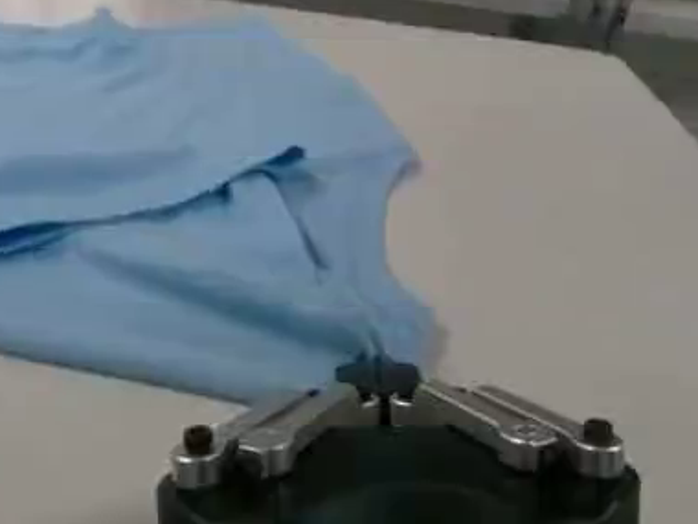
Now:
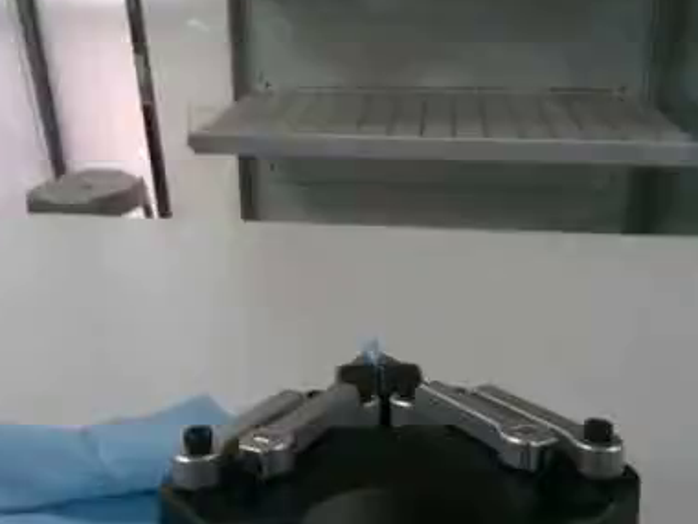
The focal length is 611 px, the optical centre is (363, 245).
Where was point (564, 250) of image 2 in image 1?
[381, 32]
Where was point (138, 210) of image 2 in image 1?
hidden
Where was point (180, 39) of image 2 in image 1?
out of view
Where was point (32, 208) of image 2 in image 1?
out of view
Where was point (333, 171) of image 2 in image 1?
out of view
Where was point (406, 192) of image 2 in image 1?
hidden
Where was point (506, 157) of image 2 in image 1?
out of view
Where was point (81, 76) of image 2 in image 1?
out of view
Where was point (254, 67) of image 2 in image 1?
out of view
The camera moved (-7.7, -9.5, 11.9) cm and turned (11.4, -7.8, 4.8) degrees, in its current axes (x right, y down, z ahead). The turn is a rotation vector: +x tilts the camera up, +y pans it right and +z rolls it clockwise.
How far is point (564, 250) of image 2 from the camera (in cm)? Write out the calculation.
Same point in image 1: (381, 32)
Lens distortion: small
Without the rotation = (381, 32) rotated by (-11.4, 7.8, -4.8) degrees = (450, 155)
Parallax in x = 450 - 564 = -114 px
Pixels from centre = 450 - 363 = 87 px
Depth = (focal length * move right - pixels from centre * move ahead) / parallax = (611 * (-7.7) - 87 * 11.9) / (-114) = (-4704.7 - 1035.3) / (-114) = -5740 / (-114) = 50.4 cm
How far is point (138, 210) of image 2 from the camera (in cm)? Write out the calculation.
Same point in image 1: hidden, so can't triangulate
Estimated depth: about 166.3 cm
